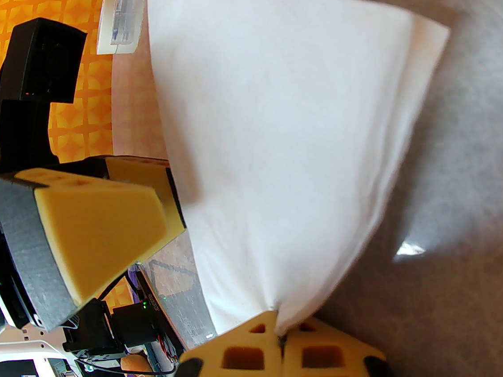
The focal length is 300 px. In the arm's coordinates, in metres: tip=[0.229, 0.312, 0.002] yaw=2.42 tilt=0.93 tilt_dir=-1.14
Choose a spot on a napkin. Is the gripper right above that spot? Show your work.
Napkin: pixel (291, 98)
Where the gripper would land: (297, 309)
Offset right in the picture ≈ 0.009 m
Offset up in the picture ≈ 0.068 m
Picture right, in the arm's axes = (cos(yaw), sin(yaw)) = (cos(2.42), sin(2.42)) = (-0.751, 0.661)
Picture up, in the arm's axes = (-sin(yaw), cos(yaw)) = (-0.661, -0.751)
Move = offset right × picture right + offset up × picture up = 0.009 × (-0.751, 0.661) + 0.068 × (-0.661, -0.751) = (-0.052, -0.045) m
New position = tip + move = (0.229, 0.312) + (-0.052, -0.045) = (0.177, 0.267) m
Distance to move = √((-0.052)² + (-0.045)²) = 0.069 m
Lined up (within 0.02 m)? 0.069 ≥ 0.02, so no
